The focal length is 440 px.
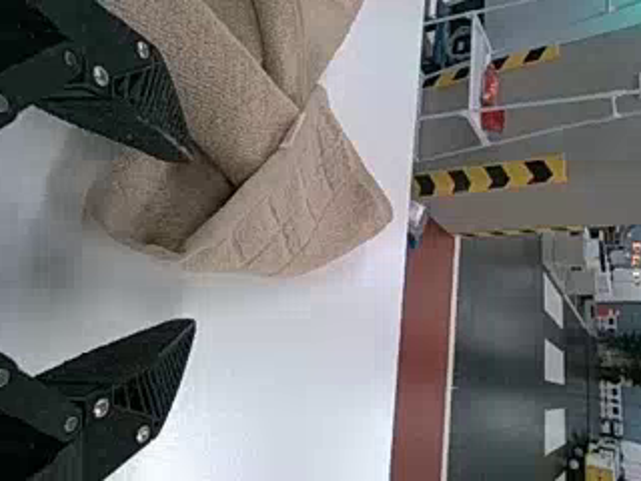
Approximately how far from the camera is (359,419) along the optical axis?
1.232ft

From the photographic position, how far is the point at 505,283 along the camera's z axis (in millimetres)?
4097

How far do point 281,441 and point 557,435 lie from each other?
280.49 inches

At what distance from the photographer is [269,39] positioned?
0.273 m

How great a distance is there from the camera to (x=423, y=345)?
2434mm

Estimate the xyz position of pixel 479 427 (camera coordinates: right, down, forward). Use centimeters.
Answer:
(120.2, 141.3, 318.8)

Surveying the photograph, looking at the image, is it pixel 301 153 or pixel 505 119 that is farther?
pixel 505 119

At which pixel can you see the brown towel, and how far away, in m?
[283, 211], 0.273 m

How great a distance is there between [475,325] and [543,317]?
9.831 ft

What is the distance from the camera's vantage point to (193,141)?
0.819 ft

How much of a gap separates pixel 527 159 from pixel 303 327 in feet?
6.520

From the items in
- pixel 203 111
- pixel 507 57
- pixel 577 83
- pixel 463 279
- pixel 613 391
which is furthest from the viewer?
pixel 613 391

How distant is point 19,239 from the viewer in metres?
0.184

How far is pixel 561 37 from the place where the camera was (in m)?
2.077

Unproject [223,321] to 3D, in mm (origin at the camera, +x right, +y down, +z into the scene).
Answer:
(-57, 48, 264)

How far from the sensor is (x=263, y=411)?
0.285 m

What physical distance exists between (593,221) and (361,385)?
2.467m
